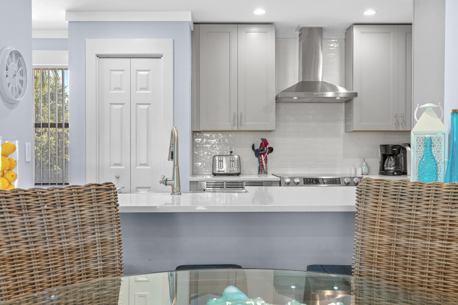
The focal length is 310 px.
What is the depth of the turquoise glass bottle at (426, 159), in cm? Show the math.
Opposite edges: (429, 136), (427, 182)
Physical size ≈ 21.0 cm
Size in pixels = √((429 − 427)² + (182 − 136)²) = 46 px
Distance = focal length × physical size / size in pixels = 310 × 21.0 / 46 = 141.5 cm
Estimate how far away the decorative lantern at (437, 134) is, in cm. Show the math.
Opposite edges: (430, 103), (411, 181)
Physical size ≈ 36.5 cm
Size in pixels = √((430 − 411)² + (181 − 103)²) = 80 px
Distance = focal length × physical size / size in pixels = 310 × 36.5 / 80 = 141.4 cm
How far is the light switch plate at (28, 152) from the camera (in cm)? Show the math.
Opposite edges: (28, 142), (28, 161)
Physical size ≈ 13.9 cm
Size in pixels = 161 − 142 = 19 px
Distance = focal length × physical size / size in pixels = 310 × 13.9 / 19 = 226.8 cm
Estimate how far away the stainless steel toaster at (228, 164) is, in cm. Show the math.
Opposite edges: (212, 164), (240, 164)
Physical size ≈ 33.1 cm
Size in pixels = 240 − 212 = 28 px
Distance = focal length × physical size / size in pixels = 310 × 33.1 / 28 = 366.5 cm
